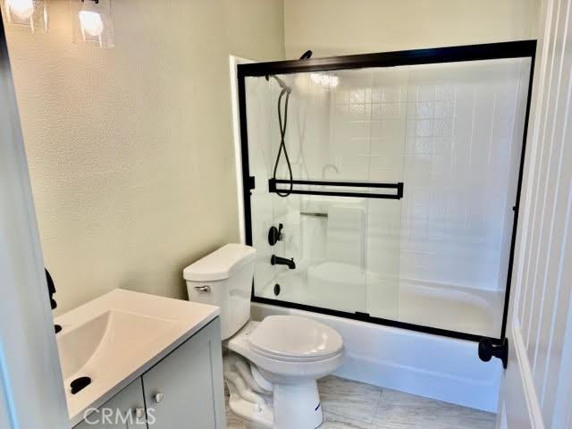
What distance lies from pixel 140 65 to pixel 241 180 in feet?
3.16

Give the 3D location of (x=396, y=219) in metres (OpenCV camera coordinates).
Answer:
(0.82, 0.04, 2.84)

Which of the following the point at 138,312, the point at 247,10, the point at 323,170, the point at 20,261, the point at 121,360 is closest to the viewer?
the point at 20,261

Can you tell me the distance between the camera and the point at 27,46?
119 cm

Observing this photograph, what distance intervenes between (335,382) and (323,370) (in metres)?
0.57

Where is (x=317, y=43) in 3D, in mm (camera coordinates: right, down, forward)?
(238, -1286, 2867)

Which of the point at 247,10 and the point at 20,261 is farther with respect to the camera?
the point at 247,10

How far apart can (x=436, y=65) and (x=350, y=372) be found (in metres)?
2.05

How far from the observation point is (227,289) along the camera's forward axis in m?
1.89

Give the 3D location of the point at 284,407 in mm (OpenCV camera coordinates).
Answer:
(-7, 955, 1883)

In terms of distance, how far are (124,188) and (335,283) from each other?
5.20 ft

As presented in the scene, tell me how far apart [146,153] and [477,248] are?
229 cm

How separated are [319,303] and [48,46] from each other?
1954 millimetres

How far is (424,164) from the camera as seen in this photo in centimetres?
276

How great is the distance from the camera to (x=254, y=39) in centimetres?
249

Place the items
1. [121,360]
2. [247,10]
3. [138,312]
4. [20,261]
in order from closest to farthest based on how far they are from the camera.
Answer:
[20,261], [121,360], [138,312], [247,10]

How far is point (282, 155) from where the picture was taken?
9.00 ft

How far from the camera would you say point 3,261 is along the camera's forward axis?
397mm

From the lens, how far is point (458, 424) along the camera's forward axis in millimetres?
1932

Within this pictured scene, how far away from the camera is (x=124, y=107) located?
1.57 meters

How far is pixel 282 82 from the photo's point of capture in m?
2.54

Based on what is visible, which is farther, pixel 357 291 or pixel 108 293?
pixel 357 291
